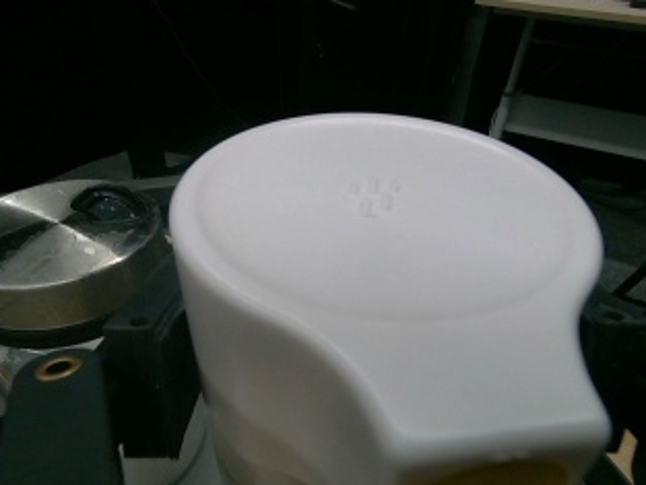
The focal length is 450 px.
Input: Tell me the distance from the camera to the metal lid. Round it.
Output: 0.1m
